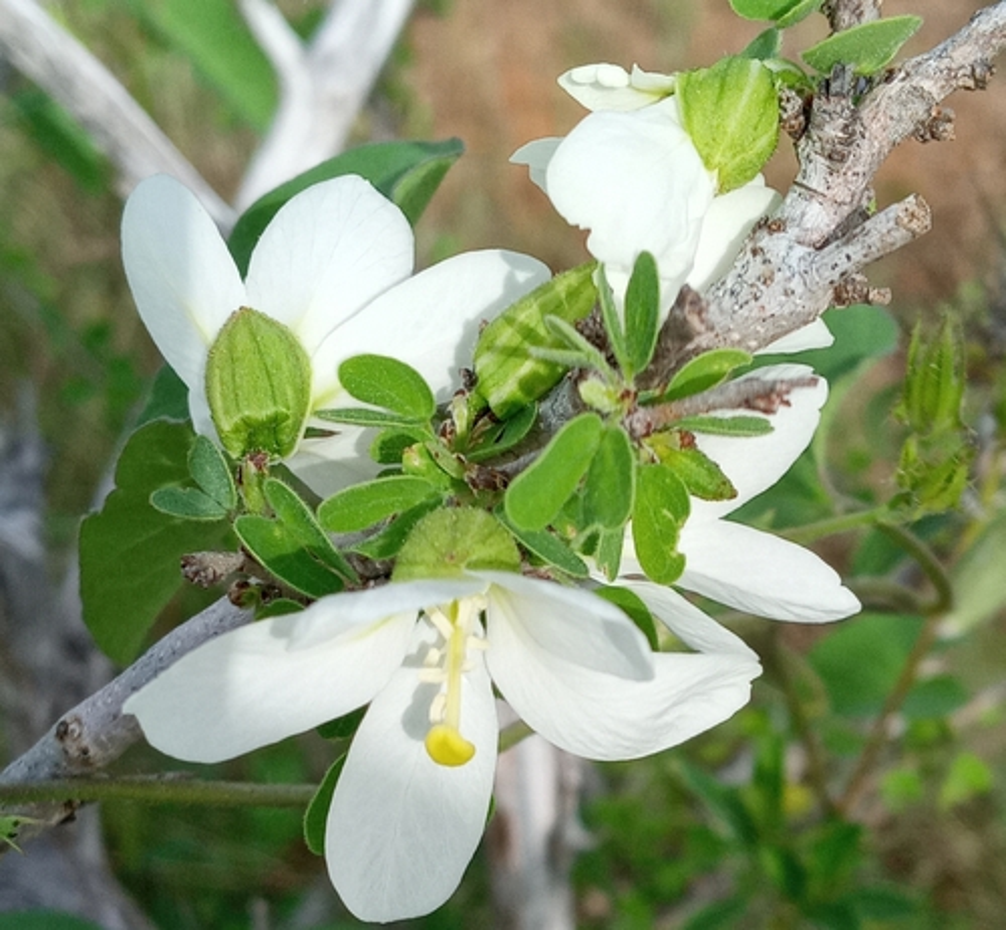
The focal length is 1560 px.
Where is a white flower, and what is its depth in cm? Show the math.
Position in the image: (439, 711)
Edges: (155, 741), (759, 669)
Span in the image = √((759 - 155)² + (741 - 669)²) = 608 px
Real span ≈ 4.6 cm
Depth = focal length × real span / span in the image = 1560 × 4.6 / 608 = 11.8 cm
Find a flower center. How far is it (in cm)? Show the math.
Position in the image: (451, 679)
Edges: (443, 763), (457, 600)
Span in the image = √((457 - 443)² + (763 - 600)²) = 164 px
Real span ≈ 1.2 cm
Depth = focal length × real span / span in the image = 1560 × 1.2 / 164 = 11.4 cm
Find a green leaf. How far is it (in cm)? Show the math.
Position in the image: (139, 542)
Edges: (109, 657), (170, 423)
Span in the image = √((170 - 109)² + (657 - 423)²) = 242 px
Real span ≈ 2.3 cm
Depth = focal length × real span / span in the image = 1560 × 2.3 / 242 = 14.8 cm
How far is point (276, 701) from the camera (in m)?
0.113
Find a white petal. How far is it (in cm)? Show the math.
Position in the image: (282, 671)
Edges: (145, 731), (475, 586)
Span in the image = √((475 - 145)² + (731 - 586)²) = 360 px
Real span ≈ 2.5 cm
Depth = focal length × real span / span in the image = 1560 × 2.5 / 360 = 10.8 cm
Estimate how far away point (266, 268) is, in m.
0.126
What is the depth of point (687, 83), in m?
0.119
